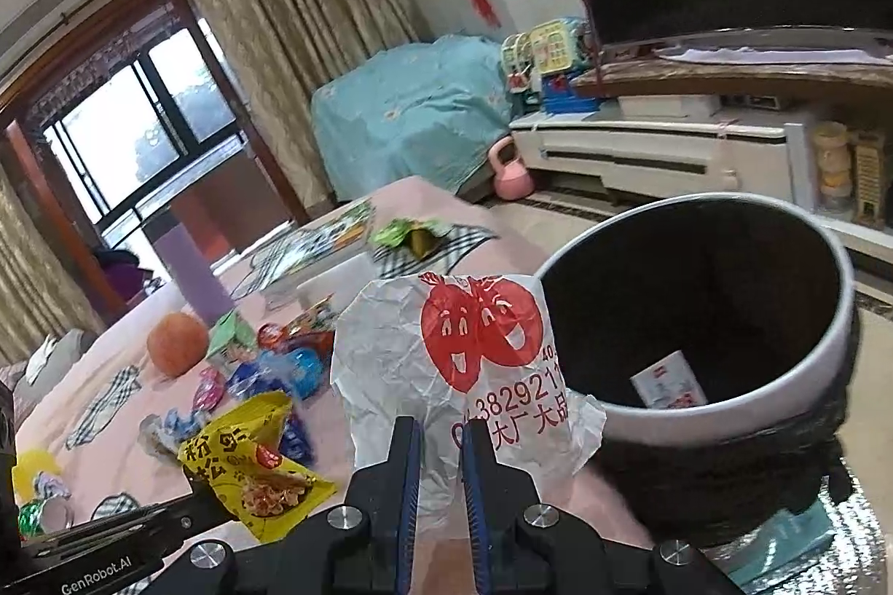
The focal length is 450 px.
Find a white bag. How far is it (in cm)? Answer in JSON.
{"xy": [432, 348], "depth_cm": 12.7}
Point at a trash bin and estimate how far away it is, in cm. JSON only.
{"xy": [739, 282], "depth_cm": 27.9}
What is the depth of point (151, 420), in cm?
34.8
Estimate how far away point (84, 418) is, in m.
0.603
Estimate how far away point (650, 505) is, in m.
0.182
